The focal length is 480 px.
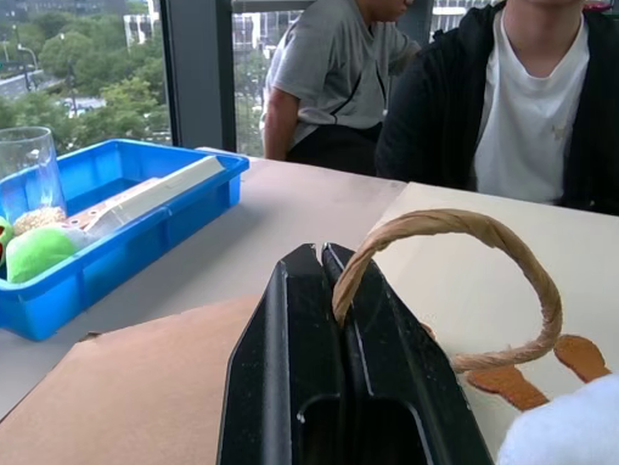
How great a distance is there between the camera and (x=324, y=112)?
42.55 inches

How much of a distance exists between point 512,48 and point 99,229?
731 millimetres

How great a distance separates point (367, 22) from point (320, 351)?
47.65 inches

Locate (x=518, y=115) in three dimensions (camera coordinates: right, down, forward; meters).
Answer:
(0.348, -0.196, 0.824)

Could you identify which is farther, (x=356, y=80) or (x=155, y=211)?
(x=356, y=80)

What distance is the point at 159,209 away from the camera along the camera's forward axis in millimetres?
461

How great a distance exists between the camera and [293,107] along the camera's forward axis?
105.7 centimetres

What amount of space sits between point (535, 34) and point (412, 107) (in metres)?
0.220

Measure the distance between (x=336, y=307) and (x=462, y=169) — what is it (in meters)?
0.838

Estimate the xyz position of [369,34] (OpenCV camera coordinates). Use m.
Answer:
(0.134, -0.455, 1.115)

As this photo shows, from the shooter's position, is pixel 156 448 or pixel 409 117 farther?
pixel 409 117

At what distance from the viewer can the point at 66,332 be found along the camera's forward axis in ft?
1.224

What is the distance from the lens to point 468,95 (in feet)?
2.714

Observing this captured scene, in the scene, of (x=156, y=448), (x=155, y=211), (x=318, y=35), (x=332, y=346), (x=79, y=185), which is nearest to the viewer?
(x=332, y=346)

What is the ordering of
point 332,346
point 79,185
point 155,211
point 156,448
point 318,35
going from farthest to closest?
point 318,35 > point 79,185 > point 155,211 > point 156,448 > point 332,346

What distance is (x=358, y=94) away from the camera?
109.2cm

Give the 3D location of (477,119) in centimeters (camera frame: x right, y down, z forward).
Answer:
(28.2, -19.0, 83.1)

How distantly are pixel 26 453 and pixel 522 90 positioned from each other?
2.794 feet

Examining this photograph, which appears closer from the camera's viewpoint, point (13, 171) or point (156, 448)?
point (156, 448)

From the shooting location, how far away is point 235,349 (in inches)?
2.61

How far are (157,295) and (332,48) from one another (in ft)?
2.597

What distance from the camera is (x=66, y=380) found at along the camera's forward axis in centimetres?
22.3

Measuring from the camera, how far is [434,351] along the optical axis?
66 millimetres
